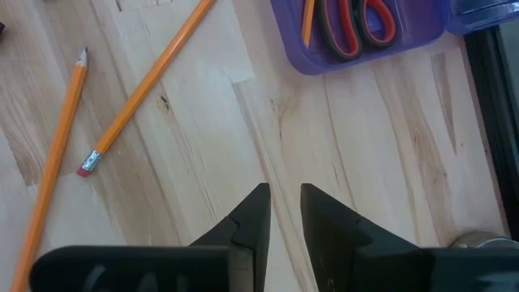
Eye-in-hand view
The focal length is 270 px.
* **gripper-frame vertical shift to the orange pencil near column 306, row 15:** Up 81 mm
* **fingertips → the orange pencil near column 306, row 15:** 167 mm
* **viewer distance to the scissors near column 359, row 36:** 226 mm
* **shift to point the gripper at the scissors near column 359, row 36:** Right 74 mm; up 66 mm
